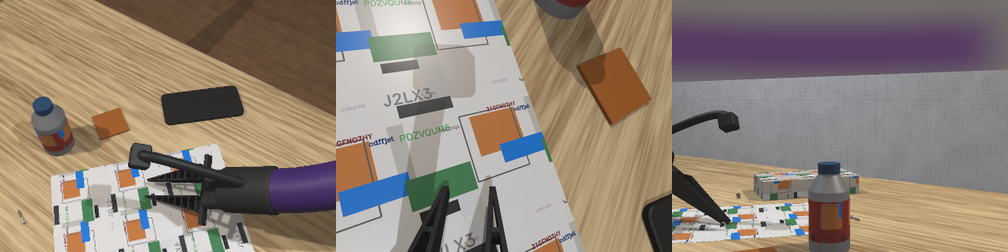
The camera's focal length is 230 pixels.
What depth does the camera see the surface at (625,138) at? Report lengths in cm. Number only.
19.7
What's the range from the camera to the tile seen at (614,85)? Report lengths in cm. Number only.
20.4
How far back from the surface at (401,47) is the surface at (627,69) along the optical axis? Report lengths in cm. Number only.
6.0
i need the depth for the surface at (353,80)
Report lengths in cm. Number only.
13.9
Tell me the distance from the viewpoint to the surface at (481,160). Report lengths in cm. Number only.
15.2
